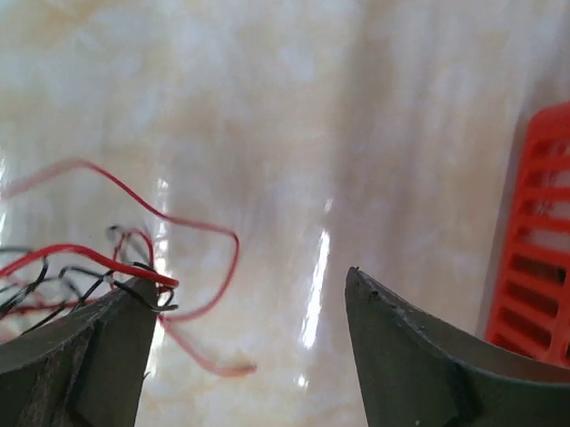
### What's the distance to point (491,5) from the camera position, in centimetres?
22.4 centimetres

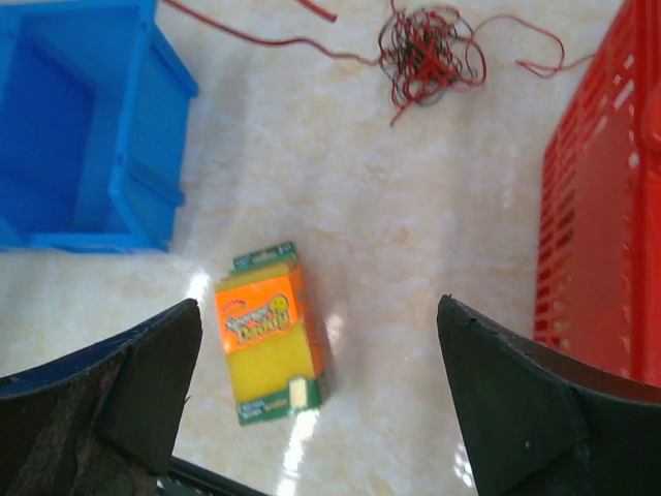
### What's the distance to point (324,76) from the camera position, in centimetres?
46.5 centimetres

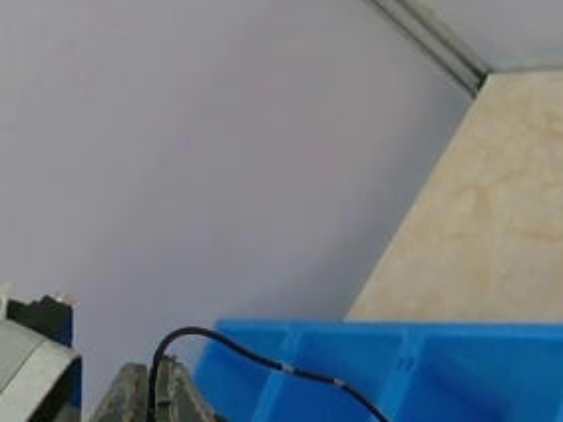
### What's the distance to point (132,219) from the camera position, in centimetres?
81.5 centimetres

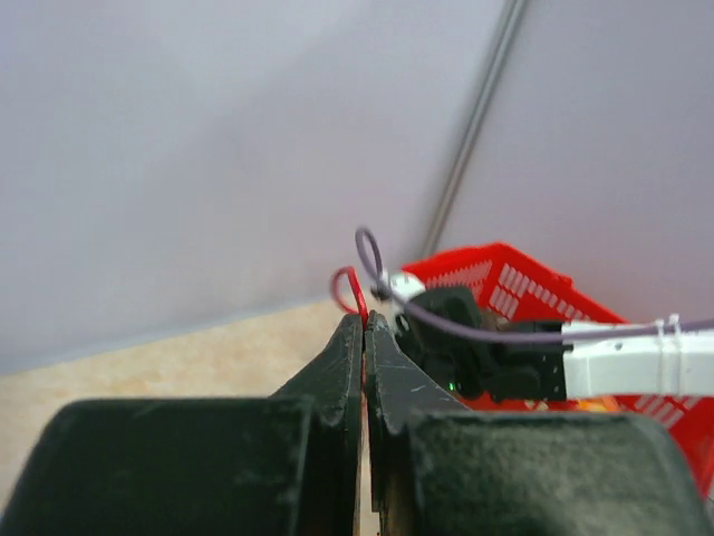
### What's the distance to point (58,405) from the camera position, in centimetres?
60.4 centimetres

